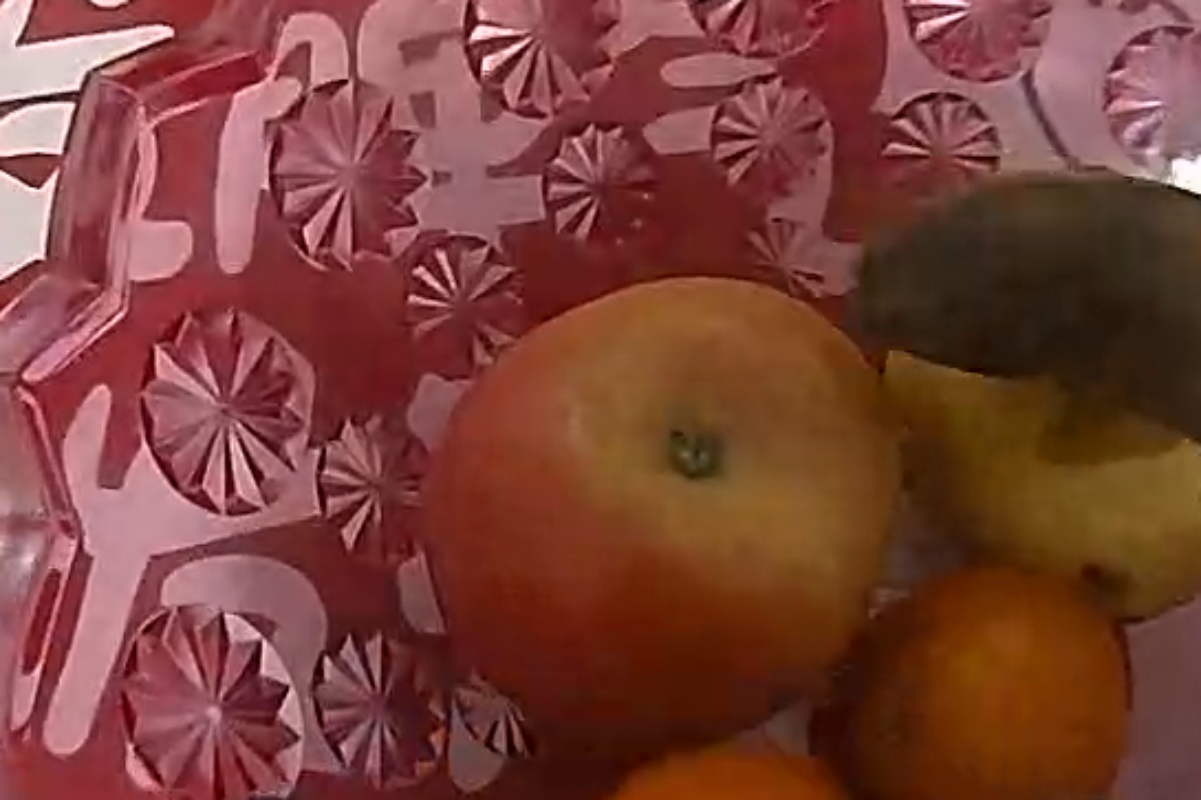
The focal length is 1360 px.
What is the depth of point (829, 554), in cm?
18.2
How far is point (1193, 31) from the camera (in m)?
0.236
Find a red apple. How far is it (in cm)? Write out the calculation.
Pixel: (659, 499)
Endpoints: (434, 582), (898, 449)
Size in pixels = sqrt((898 - 434)**2 + (582 - 449)**2) = 483 px
Actual size ~ 6.6 cm
Distance from the camera = focal length * actual size / size in pixels = 1360 * 6.6 / 483 = 18.6 cm
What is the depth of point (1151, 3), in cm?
23.5
